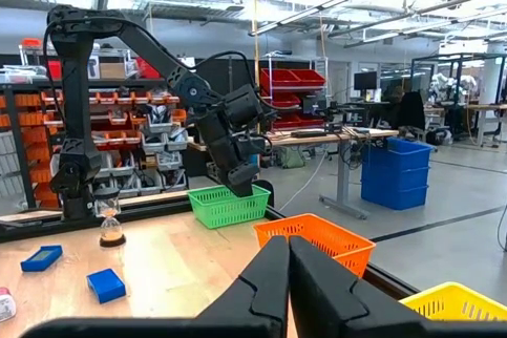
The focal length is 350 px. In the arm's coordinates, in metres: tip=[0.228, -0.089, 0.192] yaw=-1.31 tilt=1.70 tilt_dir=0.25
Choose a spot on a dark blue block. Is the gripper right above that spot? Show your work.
Dark blue block: at (107, 287)
Spot straight below the gripper: below the image
Offset right in the image ≈ -0.210 m
Offset up in the image ≈ 0.307 m
Image right, in the arm's axes = (cos(yaw), sin(yaw)) = (cos(-1.31), sin(-1.31)) = (0.258, -0.966)
Image up, in the arm's axes = (-sin(yaw), cos(yaw)) = (0.966, 0.258)
Move = offset right × image right + offset up × image up = -0.210 × (0.258, -0.966) + 0.307 × (0.966, 0.258) = (0.242, 0.282) m
New position = tip + move = (0.228, -0.089) + (0.242, 0.282) = (0.470, 0.193) m
Distance to move = √(0.242² + 0.282²) = 0.372 m
Lined up (within 0.02 m)? 0.372 ≥ 0.02, so no
